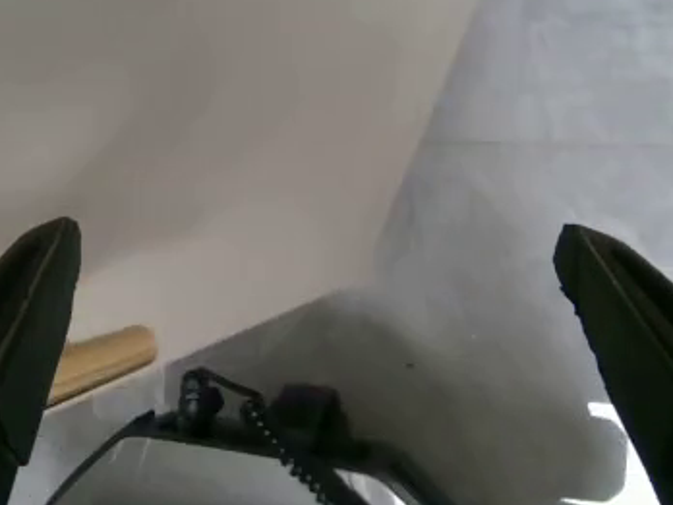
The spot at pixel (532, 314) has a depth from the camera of 25.8 in.
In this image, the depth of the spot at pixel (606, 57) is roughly 25.5 in.
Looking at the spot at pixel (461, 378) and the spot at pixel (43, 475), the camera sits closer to the spot at pixel (461, 378).
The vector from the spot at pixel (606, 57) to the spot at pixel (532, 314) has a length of 10.4 in.
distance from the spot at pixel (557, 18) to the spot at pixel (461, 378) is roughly 14.9 in
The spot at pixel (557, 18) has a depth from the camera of 25.7 in.
